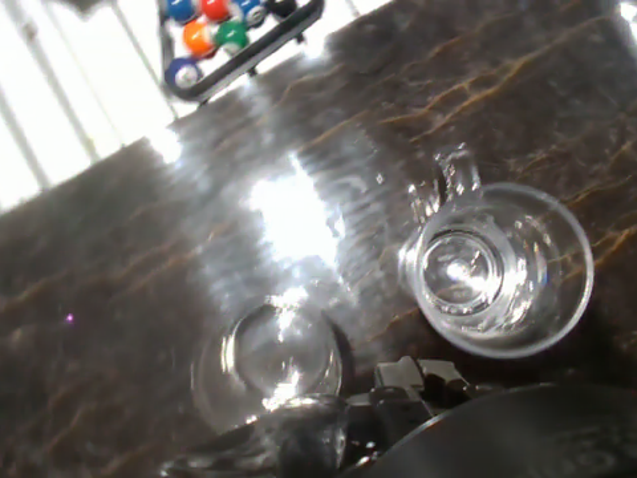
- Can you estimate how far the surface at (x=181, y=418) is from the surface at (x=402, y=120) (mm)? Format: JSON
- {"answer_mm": 277}
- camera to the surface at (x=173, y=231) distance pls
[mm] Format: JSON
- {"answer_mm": 454}
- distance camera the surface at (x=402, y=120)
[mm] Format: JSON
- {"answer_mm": 453}
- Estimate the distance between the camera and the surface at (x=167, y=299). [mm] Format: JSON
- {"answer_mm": 450}
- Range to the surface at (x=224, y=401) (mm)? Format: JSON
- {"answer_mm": 443}
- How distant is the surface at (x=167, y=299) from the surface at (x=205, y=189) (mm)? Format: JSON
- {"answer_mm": 88}
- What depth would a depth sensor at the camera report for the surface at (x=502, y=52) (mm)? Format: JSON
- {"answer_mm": 453}
